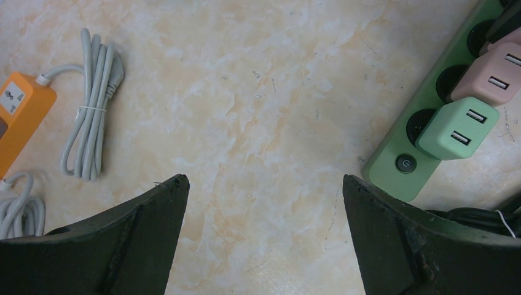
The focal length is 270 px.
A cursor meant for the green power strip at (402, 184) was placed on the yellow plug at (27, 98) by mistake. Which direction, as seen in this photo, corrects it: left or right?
right
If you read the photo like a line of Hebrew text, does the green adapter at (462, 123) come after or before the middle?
before
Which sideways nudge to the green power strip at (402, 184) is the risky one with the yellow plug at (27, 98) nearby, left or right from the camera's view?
left
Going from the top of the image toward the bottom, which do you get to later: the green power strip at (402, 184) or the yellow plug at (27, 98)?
the green power strip
